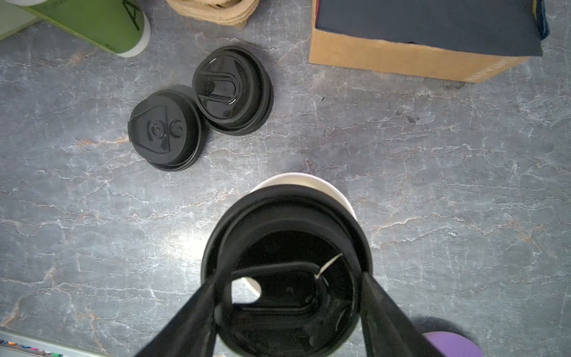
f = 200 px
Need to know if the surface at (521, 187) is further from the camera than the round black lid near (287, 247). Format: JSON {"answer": true}
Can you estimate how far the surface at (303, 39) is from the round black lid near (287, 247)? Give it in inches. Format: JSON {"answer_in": 9.4}
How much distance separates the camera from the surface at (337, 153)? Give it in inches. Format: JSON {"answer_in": 9.7}
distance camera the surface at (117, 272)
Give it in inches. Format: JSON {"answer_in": 10.1}
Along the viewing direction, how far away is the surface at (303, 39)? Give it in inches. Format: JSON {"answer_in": 9.6}
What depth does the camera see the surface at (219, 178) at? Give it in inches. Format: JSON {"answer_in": 9.9}
